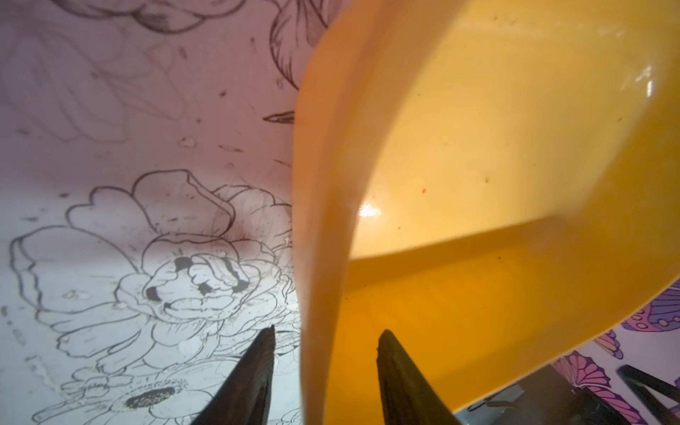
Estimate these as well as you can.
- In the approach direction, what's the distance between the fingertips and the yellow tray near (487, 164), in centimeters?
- The yellow tray near (487, 164) is 6.4 centimeters ahead.
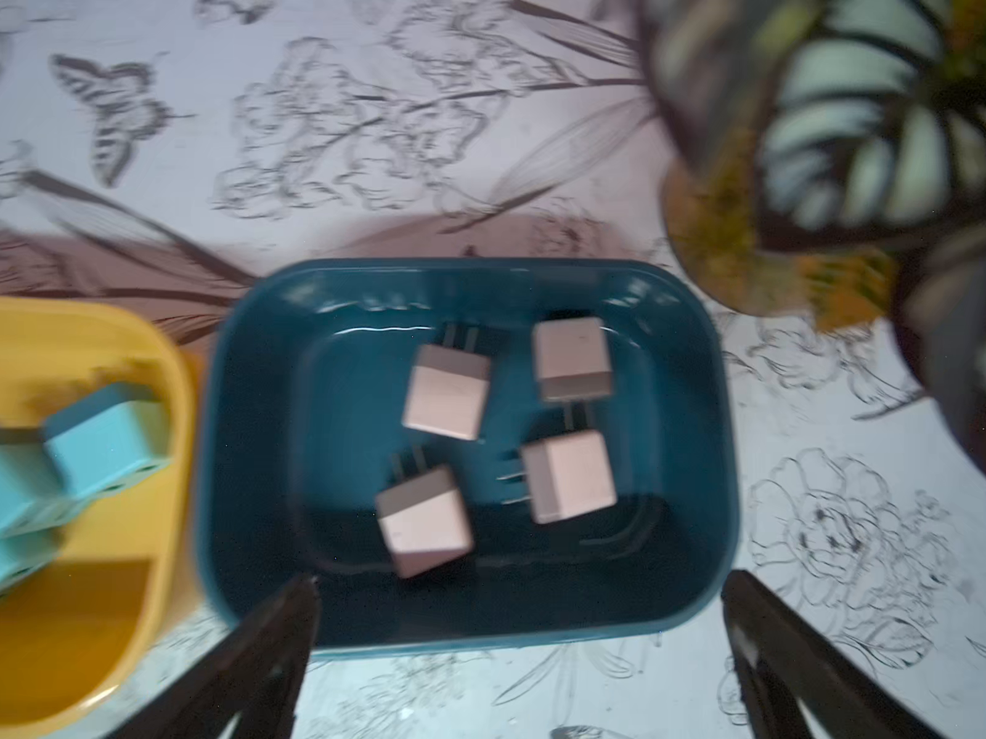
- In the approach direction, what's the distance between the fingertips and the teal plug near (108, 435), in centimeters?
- The teal plug near (108, 435) is 11.2 centimeters ahead.
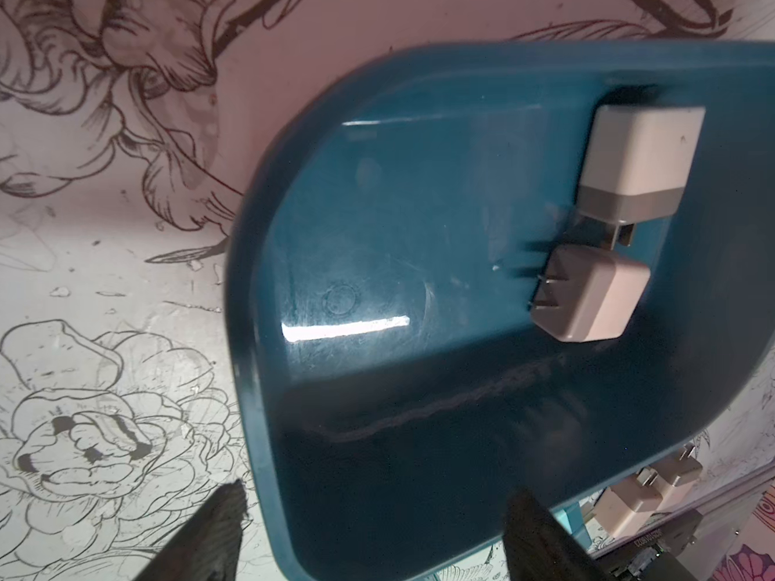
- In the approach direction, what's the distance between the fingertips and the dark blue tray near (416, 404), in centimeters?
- The dark blue tray near (416, 404) is 8.5 centimeters ahead.
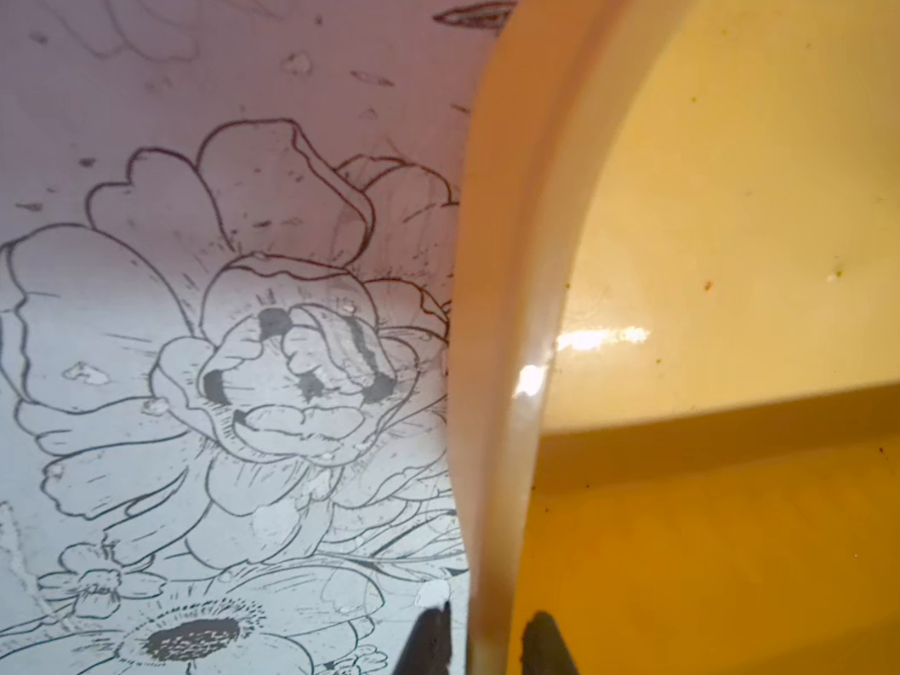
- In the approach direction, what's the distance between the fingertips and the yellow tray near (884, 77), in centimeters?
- The yellow tray near (884, 77) is 8.1 centimeters ahead.
